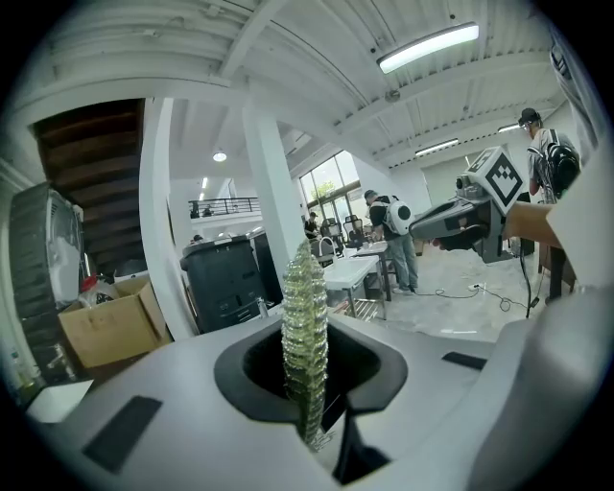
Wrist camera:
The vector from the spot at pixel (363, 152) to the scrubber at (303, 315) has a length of 13.4 feet.
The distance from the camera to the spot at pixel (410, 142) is 9.4 feet.
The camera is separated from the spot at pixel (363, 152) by 10.3 feet.
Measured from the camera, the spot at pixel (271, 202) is 3.5 feet away.
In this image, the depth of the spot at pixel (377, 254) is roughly 5.9 feet.
